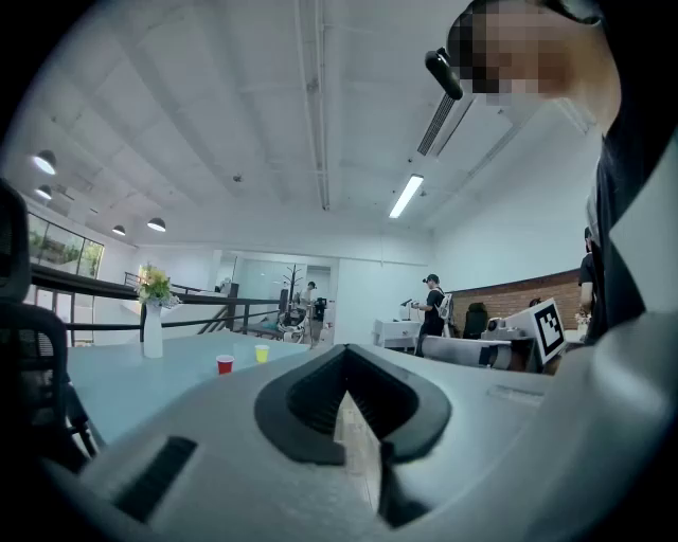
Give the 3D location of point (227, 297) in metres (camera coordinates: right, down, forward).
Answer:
(-1.290, 0.352, 1.527)

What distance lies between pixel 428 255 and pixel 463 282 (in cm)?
129.6

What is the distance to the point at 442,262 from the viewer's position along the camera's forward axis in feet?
12.163

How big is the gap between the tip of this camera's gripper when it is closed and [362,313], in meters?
3.769

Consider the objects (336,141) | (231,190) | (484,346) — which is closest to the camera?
(484,346)

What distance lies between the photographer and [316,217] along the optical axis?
13.186ft

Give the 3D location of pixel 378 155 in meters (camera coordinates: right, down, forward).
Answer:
(0.599, -1.915, 2.393)

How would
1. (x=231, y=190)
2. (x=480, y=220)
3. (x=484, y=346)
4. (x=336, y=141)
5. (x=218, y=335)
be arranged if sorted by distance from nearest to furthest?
1. (x=484, y=346)
2. (x=218, y=335)
3. (x=336, y=141)
4. (x=480, y=220)
5. (x=231, y=190)

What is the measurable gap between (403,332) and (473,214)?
2896 millimetres

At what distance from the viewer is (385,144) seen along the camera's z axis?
2.164 m

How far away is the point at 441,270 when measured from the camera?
3.719m

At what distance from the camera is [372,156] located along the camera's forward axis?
244.4cm

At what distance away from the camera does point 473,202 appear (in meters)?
2.668

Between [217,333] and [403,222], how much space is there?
445.6 centimetres

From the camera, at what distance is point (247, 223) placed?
152.08 inches

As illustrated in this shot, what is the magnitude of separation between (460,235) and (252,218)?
5181 millimetres

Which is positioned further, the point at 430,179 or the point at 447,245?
the point at 447,245

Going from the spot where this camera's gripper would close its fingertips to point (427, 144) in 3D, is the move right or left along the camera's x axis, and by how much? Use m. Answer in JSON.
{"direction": "right", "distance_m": 0.974}

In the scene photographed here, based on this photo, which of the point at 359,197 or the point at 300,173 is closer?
the point at 300,173

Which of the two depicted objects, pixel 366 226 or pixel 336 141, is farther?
pixel 366 226

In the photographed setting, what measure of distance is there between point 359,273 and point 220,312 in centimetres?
346.8

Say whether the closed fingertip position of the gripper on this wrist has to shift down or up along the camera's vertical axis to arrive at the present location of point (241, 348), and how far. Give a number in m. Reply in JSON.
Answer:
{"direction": "down", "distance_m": 0.391}

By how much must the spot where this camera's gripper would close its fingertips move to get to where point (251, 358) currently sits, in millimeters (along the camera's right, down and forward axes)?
(-524, 464, 642)

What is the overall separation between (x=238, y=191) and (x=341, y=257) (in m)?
3.388

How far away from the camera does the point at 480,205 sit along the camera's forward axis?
2.472 meters

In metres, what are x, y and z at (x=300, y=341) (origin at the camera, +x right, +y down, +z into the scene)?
(-0.510, 0.886, 1.745)

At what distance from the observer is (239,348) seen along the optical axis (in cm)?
71.3
